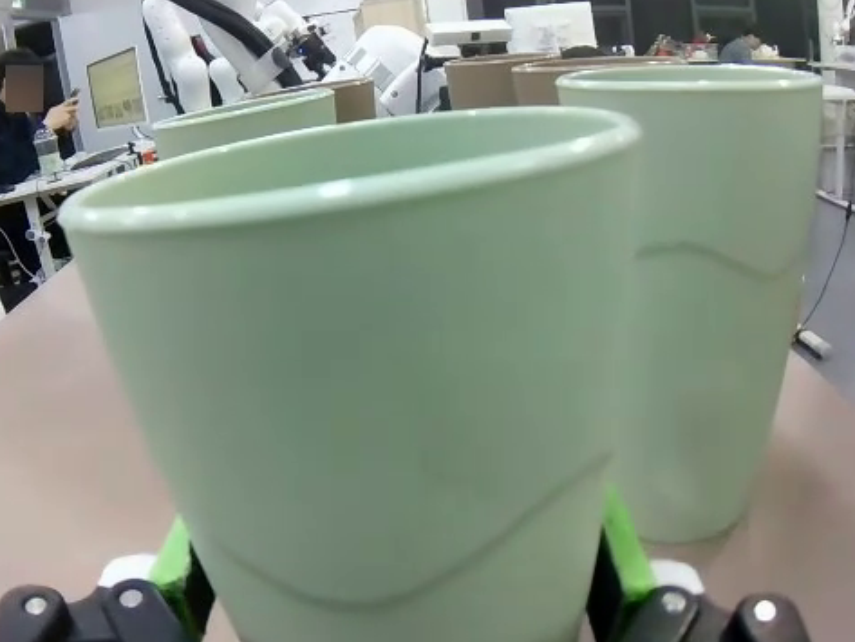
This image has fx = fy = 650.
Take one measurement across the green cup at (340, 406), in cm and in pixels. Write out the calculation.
True span ≈ 5.9 cm
Edge pixels: (134, 408), (617, 405)
Span in pixels = √((617 − 134)² + (408 − 405)²) = 483 px
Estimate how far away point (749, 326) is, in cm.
16.9
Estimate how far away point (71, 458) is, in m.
0.329
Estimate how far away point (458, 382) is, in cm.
6.1
